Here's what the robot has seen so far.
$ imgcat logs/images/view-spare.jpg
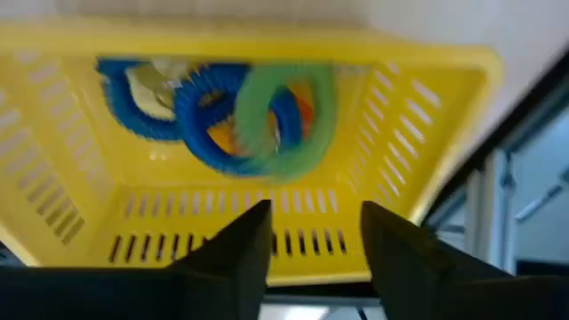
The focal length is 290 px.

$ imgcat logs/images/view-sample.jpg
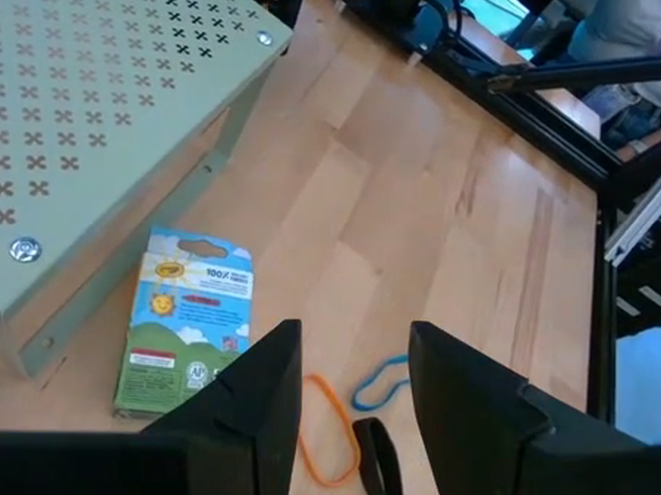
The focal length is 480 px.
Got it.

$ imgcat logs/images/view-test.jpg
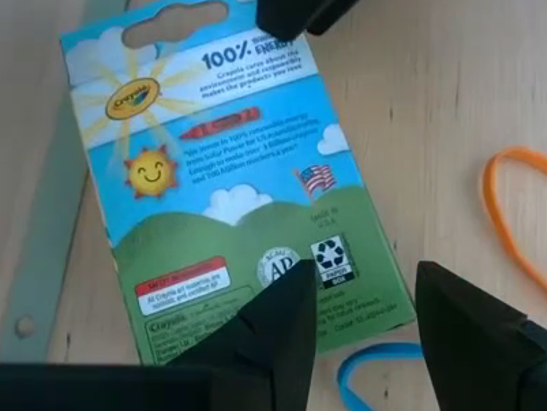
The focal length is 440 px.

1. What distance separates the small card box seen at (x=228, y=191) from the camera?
~12.3 centimeters
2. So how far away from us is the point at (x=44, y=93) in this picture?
~16.7 centimeters
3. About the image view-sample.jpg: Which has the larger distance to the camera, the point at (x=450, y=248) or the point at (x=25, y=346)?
the point at (x=450, y=248)
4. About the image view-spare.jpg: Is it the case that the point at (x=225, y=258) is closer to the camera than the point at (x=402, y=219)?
yep
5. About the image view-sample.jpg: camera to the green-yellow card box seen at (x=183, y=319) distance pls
~28.0 centimeters
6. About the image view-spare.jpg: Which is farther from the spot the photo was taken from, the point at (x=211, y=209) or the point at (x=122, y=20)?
the point at (x=211, y=209)
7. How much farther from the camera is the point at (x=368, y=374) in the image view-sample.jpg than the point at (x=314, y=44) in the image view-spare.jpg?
28.6 centimeters
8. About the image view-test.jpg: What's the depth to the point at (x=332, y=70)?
~16.0 centimeters
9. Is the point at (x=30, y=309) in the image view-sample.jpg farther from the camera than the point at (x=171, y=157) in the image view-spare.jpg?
yep
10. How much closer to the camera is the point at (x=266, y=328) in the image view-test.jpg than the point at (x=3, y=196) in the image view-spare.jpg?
2.6 centimeters
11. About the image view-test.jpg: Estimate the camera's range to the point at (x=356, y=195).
~12.0 centimeters
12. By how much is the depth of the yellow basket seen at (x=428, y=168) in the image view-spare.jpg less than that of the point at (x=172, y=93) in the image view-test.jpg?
3.0 centimeters
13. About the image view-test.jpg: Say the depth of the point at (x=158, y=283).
~12.1 centimeters
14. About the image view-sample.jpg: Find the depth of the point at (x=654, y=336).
~200.5 centimeters
